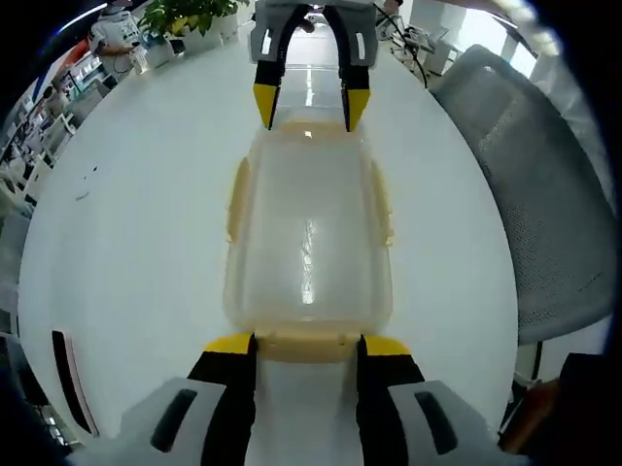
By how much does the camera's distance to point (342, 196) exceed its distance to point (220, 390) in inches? 4.2
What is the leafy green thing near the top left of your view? A potted plant
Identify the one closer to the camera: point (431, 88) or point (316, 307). point (316, 307)
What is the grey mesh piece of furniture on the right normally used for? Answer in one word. Sitting
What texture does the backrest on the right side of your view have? A perforated mesh texture
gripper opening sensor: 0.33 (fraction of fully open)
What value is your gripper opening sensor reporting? My gripper opening sensor reads 0.33 of fully open.
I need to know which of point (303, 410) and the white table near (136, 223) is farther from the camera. white table near (136, 223)
